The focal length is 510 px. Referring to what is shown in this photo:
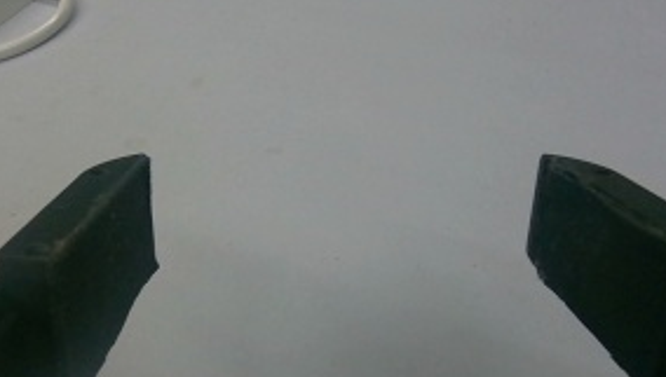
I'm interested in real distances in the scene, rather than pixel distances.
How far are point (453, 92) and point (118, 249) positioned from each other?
17.3cm

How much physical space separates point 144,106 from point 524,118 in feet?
0.530

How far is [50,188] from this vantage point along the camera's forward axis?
19.1 centimetres

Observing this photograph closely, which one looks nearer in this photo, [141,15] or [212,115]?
[212,115]

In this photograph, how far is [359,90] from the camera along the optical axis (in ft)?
0.733

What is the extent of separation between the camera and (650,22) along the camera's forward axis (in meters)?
0.251

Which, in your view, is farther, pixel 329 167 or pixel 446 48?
pixel 446 48

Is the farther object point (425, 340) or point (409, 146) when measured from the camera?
point (409, 146)

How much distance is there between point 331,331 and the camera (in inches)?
6.10

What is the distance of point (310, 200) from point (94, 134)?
0.100m

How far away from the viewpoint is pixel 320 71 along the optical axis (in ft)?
0.761

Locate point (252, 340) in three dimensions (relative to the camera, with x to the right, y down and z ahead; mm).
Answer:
(-24, 45, 153)

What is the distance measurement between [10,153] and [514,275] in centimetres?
20.0

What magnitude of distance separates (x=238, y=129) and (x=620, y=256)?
159mm

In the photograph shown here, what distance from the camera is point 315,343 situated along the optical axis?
15.3 cm

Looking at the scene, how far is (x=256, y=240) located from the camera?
0.175 metres

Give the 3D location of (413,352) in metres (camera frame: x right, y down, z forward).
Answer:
(0.023, 0.047, 0.151)

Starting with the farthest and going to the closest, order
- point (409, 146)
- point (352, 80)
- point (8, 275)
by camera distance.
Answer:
point (352, 80)
point (409, 146)
point (8, 275)

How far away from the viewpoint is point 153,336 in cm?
15.4

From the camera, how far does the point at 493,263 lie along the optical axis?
0.555 feet

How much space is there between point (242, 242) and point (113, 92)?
0.108 m

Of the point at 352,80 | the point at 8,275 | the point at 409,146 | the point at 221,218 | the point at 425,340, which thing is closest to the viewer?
the point at 8,275

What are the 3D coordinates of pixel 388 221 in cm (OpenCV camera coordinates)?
(1.9, 1.1, 17.9)
